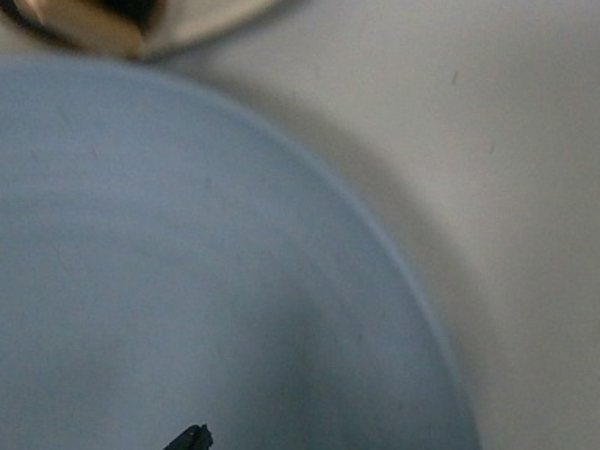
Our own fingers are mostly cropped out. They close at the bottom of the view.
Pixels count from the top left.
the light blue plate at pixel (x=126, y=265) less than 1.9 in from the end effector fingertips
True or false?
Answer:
False
